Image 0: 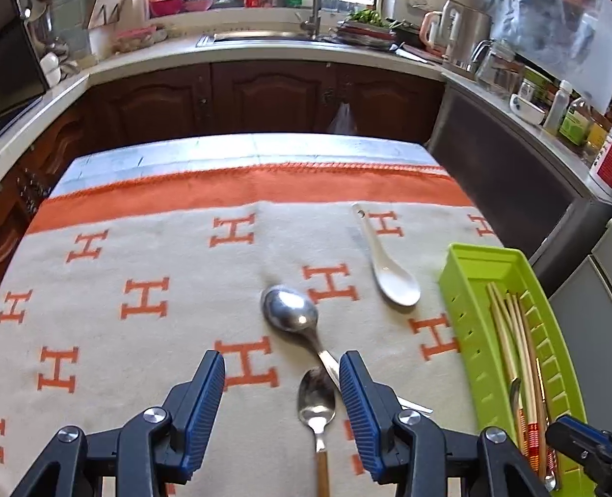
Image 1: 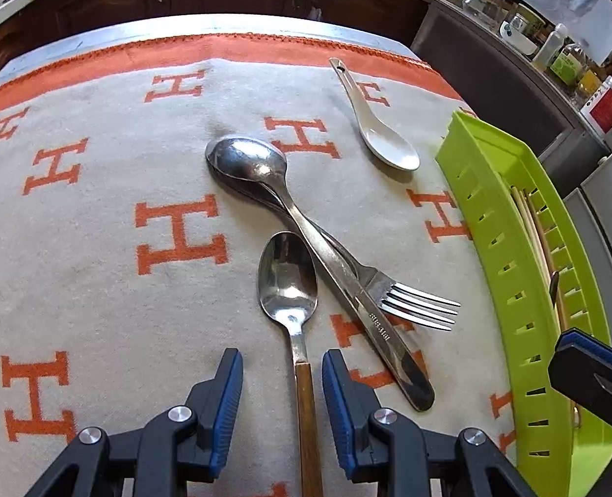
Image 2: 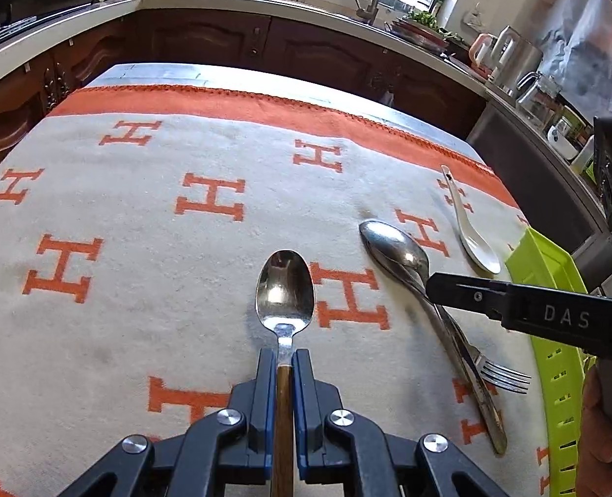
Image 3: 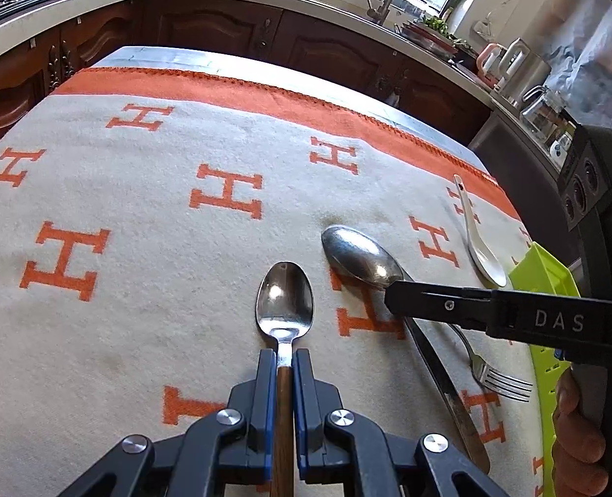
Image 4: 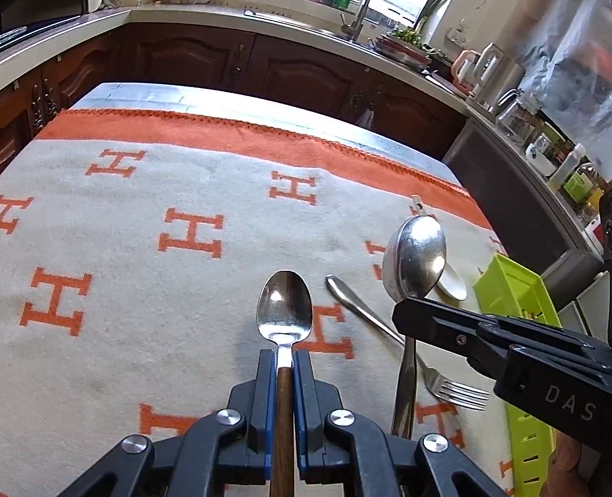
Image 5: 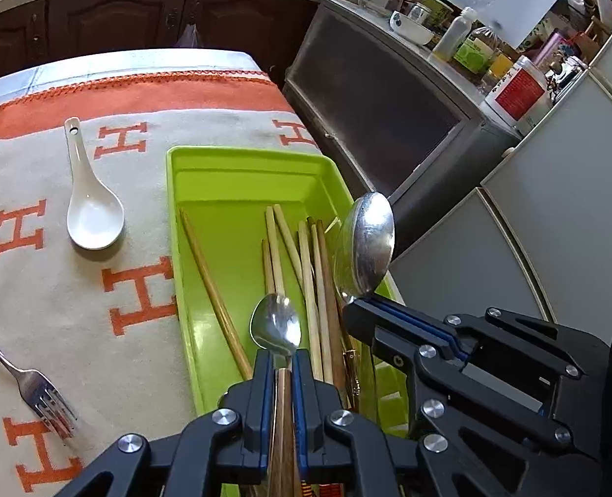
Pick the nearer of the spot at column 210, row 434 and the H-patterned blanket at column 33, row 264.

The spot at column 210, row 434

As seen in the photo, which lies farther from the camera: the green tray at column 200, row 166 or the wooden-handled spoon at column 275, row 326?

The green tray

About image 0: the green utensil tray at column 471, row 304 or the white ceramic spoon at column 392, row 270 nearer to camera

The green utensil tray

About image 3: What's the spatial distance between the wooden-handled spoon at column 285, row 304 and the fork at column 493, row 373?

About 6.6 inches

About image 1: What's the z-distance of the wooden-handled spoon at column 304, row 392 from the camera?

About 4.5 inches

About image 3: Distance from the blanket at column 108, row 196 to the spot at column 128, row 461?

About 6.1 inches

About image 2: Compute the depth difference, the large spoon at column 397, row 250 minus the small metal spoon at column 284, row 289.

About 2.3 inches

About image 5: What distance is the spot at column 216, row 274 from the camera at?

About 7.2 inches

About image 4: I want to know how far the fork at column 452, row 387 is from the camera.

About 7.9 inches

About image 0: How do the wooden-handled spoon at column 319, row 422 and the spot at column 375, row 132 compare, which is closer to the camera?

The wooden-handled spoon at column 319, row 422

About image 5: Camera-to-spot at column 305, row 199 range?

About 9.4 inches

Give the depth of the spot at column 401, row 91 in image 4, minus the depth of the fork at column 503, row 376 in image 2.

25.7 inches

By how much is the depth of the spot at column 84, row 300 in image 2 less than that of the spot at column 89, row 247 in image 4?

1.8 inches

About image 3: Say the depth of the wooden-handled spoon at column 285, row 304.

About 5.8 inches

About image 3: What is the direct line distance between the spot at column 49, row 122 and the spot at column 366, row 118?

About 13.7 inches

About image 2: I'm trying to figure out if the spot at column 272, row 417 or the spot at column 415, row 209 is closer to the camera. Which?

The spot at column 272, row 417

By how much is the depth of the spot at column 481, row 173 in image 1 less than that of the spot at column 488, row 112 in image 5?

10.2 inches

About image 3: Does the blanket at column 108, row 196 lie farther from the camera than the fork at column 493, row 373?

Nope

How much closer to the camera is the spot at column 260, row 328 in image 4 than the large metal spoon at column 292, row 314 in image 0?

4.1 inches

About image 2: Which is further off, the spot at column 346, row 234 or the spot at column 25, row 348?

The spot at column 346, row 234

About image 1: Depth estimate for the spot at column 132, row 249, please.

About 5.2 inches

